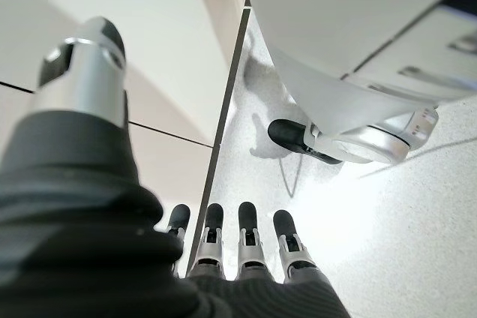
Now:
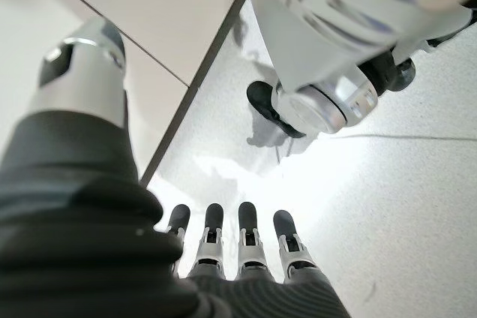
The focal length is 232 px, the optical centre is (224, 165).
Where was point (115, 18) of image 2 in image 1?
[142, 119]
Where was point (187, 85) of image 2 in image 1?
[211, 146]
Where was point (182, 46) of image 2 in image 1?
[200, 116]
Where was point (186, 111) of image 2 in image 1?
[214, 168]
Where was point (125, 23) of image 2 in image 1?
[151, 119]
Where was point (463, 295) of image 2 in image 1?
out of view
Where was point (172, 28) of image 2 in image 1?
[189, 104]
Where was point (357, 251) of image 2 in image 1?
[450, 267]
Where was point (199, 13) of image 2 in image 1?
[206, 82]
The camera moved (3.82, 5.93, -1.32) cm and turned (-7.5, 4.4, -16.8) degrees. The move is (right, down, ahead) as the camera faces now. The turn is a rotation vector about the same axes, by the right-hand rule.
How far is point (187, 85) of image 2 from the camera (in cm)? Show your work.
In image 1: (211, 146)
Lens distortion: small
Corrected for the turn = (211, 146) rotated by (7.5, -4.4, 16.8) degrees = (204, 109)
Disparity in y = 109 − 85 = 24 px
Pixels from centre = 109 − 165 = -56 px
Depth = (focal length × move down − pixels from centre × move ahead) / disparity = (232 × 5.93 − (-56) × (-1.32)) / 24 = (1375.76 − 73.92) / 24 = 1301.84 / 24 = 54.2 cm
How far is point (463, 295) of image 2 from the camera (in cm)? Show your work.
In image 1: out of view, so can't triangulate
Estimated depth ≈ 56.1 cm
